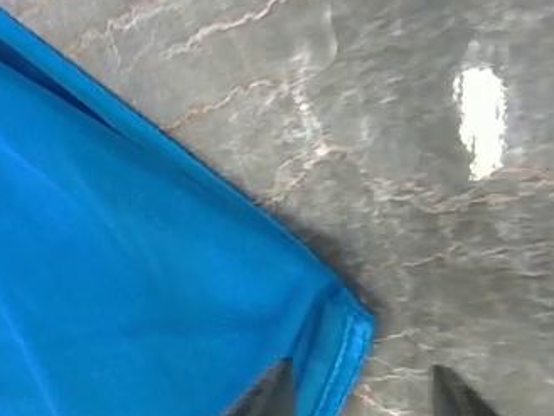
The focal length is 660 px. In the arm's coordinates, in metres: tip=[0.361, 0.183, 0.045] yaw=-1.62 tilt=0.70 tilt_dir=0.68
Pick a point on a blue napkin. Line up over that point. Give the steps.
Blue napkin: pixel (68, 297)
Going straight down, the gripper lands at: (425, 327)
Gap right in the picture: about -0.146 m
Gap up in the picture: about -0.018 m (measured parallel to the ground, though from here the point appears above the landing spot)
Picture right, in the arm's axes = (cos(yaw), sin(yaw)) = (cos(-1.62), sin(-1.62)) = (-0.049, -0.999)
Picture up, in the arm's axes = (-sin(yaw), cos(yaw)) = (0.999, -0.049)
Move = gap right * picture right + gap up * picture up = -0.146 * (-0.049, -0.999) + (-0.018) * (0.999, -0.049) = (-0.011, 0.147) m
New position = tip + move = (0.361, 0.183) + (-0.011, 0.147) = (0.350, 0.330) m
Distance to move = sqrt((-0.011)^2 + 0.147^2) = 0.147 m
Lined up to begin with (within 0.02 m)? 0.147 >= 0.02, so no
